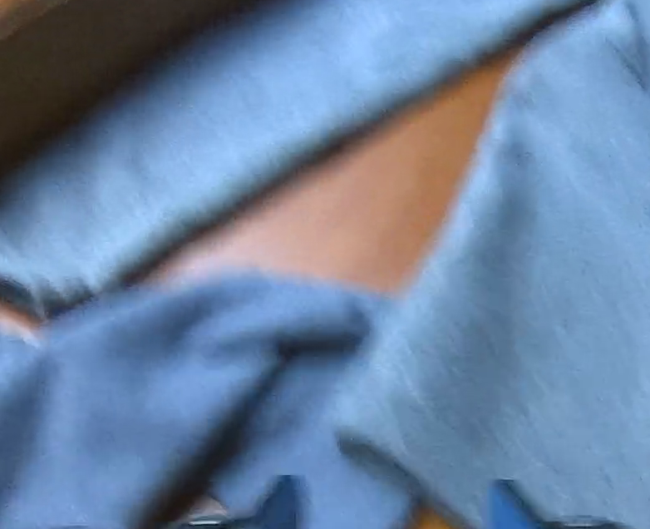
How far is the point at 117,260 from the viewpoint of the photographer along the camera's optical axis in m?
0.279

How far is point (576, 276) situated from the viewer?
24.9 cm

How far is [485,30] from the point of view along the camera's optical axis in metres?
0.410

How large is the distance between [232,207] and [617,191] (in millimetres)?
190

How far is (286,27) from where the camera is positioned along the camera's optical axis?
430 mm

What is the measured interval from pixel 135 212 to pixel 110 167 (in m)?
0.047

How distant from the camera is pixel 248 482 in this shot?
210mm

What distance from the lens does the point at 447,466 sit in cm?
19.7

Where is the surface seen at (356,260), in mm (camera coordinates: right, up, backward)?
(14, 2, -278)

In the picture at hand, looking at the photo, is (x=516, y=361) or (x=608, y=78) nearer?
(x=516, y=361)

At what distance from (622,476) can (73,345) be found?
0.215 m

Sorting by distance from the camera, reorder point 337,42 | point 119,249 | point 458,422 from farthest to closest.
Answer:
point 337,42
point 119,249
point 458,422

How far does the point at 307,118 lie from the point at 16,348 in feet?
0.649

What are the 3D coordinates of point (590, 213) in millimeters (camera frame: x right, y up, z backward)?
(122, 26, -271)

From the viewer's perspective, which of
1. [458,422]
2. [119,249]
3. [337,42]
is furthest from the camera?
[337,42]

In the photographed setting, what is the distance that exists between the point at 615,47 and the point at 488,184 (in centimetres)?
17.0

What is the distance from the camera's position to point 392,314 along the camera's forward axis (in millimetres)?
237

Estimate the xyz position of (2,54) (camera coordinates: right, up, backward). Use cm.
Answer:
(-19.3, 13.0, -32.2)

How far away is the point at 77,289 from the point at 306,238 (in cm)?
10.9

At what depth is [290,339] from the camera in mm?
243

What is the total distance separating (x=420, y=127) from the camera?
1.131 ft

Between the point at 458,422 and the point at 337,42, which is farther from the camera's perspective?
the point at 337,42

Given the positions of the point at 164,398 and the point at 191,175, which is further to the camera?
the point at 191,175
